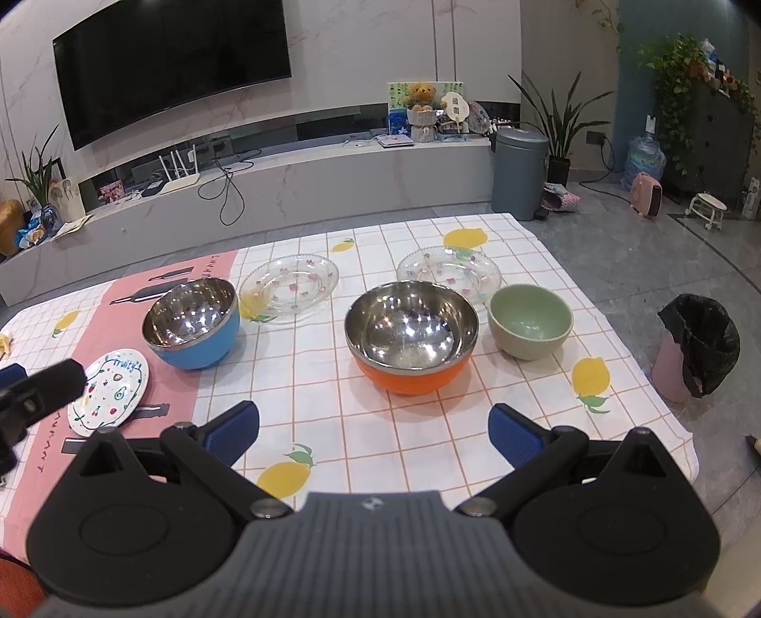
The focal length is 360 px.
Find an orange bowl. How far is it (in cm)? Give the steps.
Pixel: (410, 333)
Endpoints: (345, 337), (477, 337)
Apparent span = 477 - 345 = 132 px
Real span ≈ 12.1 cm
Distance from the camera = focal length · real span / apparent span = 360 · 12.1 / 132 = 33.0 cm
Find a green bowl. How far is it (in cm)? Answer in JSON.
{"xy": [529, 326], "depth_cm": 38.9}
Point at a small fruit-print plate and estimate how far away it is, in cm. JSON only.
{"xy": [111, 391], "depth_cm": 36.4}
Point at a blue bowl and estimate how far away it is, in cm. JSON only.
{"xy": [192, 323], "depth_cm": 40.3}
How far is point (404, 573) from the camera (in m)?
0.041
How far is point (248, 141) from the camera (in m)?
1.523
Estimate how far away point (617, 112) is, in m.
1.535
